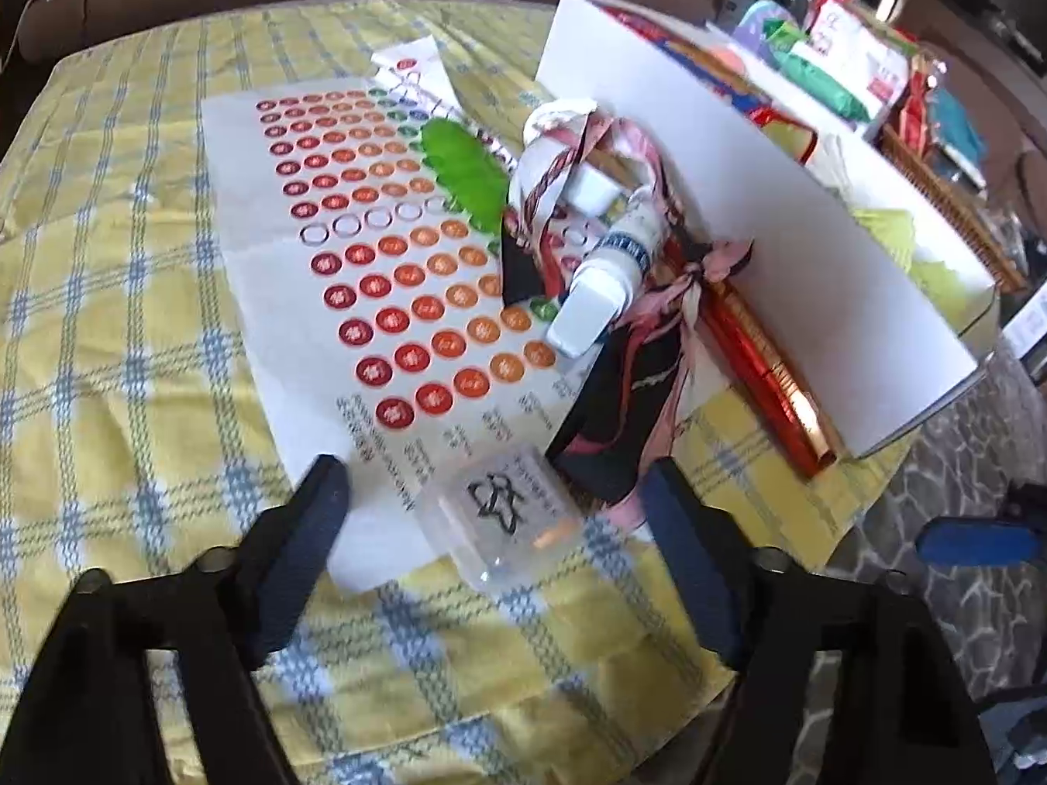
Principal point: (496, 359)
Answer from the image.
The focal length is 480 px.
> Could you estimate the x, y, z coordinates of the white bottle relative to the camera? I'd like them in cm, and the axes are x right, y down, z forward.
(3.8, -2.0, 15.5)
